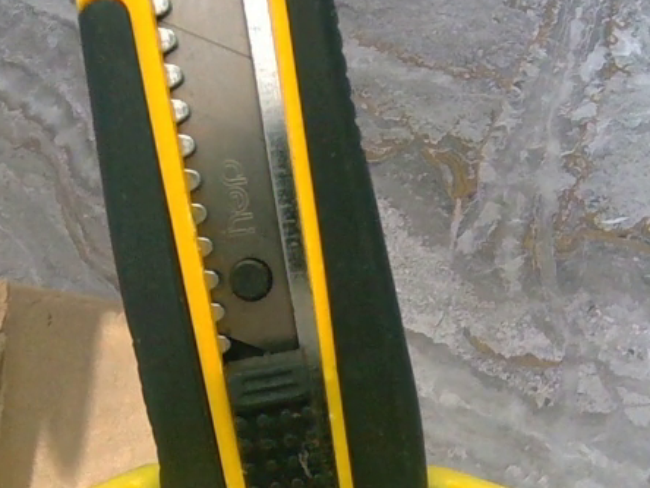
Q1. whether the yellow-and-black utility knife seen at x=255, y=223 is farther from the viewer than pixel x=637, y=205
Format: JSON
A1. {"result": false}

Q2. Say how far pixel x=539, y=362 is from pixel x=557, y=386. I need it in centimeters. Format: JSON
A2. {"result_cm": 1.1}

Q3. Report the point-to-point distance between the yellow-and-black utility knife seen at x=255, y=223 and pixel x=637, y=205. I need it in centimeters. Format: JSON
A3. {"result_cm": 22.3}

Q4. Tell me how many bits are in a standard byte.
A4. A standard byte has eight bits.

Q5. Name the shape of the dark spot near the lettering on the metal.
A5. The dark spot is round.

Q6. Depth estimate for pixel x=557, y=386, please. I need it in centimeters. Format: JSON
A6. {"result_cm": 23.4}

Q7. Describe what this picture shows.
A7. A yellow and black utility knife with a metal blade is seen up close in front of a grey, marble-patterned surface, with a tan surface at the lower left.

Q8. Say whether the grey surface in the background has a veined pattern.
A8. Yes, the grey surface has a veined pattern.

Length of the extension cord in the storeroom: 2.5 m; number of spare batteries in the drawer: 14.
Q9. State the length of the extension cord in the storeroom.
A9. The extension cord in the storeroom is 2.5 m long.

